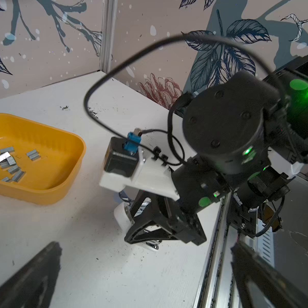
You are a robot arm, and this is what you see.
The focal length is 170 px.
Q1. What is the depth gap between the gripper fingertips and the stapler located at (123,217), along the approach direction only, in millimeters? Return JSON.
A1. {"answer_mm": 120}

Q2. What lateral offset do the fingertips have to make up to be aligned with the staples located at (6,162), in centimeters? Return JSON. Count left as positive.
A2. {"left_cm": 30.7}

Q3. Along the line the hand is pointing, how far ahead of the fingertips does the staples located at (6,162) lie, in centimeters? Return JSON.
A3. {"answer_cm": 28.0}

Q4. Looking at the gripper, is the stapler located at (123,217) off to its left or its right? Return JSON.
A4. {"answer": "left"}

